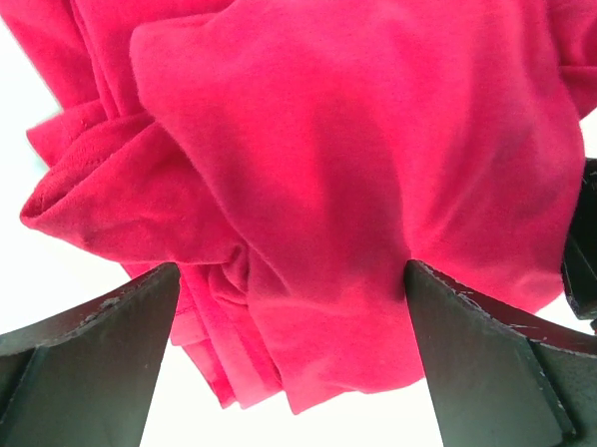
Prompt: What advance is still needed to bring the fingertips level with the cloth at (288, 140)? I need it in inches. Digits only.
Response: 0.6

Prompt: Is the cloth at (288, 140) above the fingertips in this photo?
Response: yes

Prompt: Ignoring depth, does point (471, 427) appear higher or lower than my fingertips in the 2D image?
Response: lower

